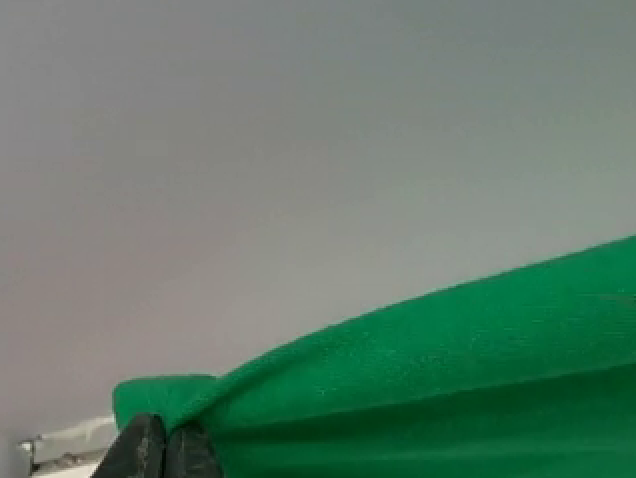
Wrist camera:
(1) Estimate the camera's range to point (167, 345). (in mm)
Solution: around 580mm
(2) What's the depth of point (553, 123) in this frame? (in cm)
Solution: around 45.7cm
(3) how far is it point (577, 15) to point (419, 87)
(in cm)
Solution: around 7.8cm
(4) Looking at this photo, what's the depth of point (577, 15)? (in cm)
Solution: around 40.5cm
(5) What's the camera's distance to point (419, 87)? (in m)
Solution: around 0.425m
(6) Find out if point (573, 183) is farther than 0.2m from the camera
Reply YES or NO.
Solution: YES
